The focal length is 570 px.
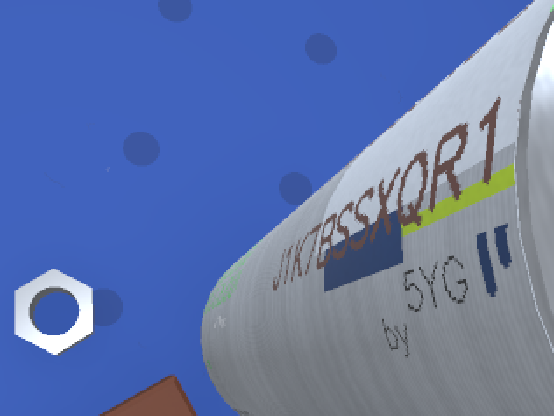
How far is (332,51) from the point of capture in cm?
19.4

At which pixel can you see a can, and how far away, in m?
(553, 262), 0.036 m

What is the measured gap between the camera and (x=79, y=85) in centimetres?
16.7

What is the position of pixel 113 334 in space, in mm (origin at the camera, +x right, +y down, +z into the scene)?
(-45, 35, 150)

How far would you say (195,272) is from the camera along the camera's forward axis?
0.529ft

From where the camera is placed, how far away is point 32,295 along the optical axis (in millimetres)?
137

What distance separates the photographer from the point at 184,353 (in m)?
0.154

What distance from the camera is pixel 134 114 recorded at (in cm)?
16.9

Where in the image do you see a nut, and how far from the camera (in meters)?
(39, 292), 0.138 meters

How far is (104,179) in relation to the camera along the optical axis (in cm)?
16.1

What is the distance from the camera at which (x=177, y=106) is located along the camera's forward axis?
17.4cm

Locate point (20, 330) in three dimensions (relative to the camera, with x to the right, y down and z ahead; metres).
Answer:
(-0.064, 0.030, 0.134)
